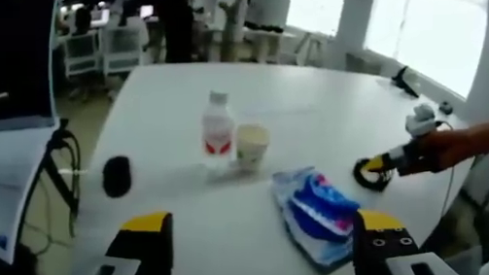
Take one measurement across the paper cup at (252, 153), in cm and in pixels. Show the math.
True size ≈ 9.9 cm
Edge pixels: (252, 123), (252, 171)
Size in the image = 171 - 123 = 48 px
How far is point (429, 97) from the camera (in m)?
1.847
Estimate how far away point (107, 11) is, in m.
2.127
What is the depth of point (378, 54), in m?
2.519
